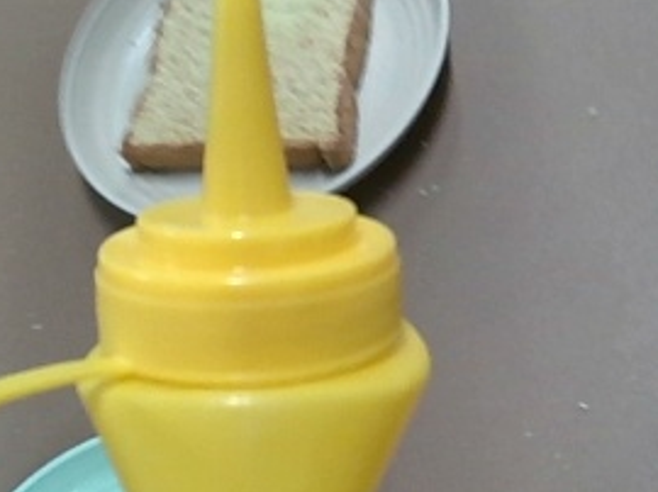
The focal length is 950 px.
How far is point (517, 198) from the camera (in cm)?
40.9
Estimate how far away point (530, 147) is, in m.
0.42
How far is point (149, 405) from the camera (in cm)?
10.8
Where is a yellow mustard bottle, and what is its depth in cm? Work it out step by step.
Location: (249, 300)
Opposite edges: (113, 456), (428, 359)
Size in pixels = sqrt((428 - 113)**2 + (456 - 359)**2) = 330 px
Real size ~ 4.0 cm
Depth = focal length * real size / size in pixels = 950 * 4.0 / 330 = 11.5 cm
